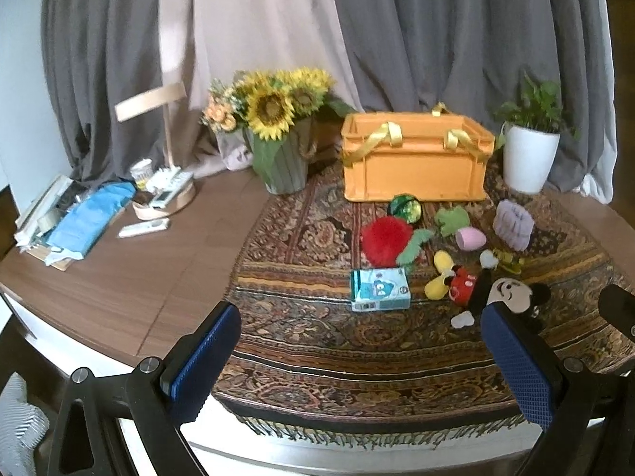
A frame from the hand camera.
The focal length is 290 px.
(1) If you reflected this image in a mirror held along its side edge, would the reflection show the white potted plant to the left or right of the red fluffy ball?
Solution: Left
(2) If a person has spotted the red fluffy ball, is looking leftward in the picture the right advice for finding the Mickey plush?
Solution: No
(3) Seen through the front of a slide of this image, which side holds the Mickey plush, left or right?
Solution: Right
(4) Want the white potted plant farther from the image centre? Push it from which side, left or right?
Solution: Left
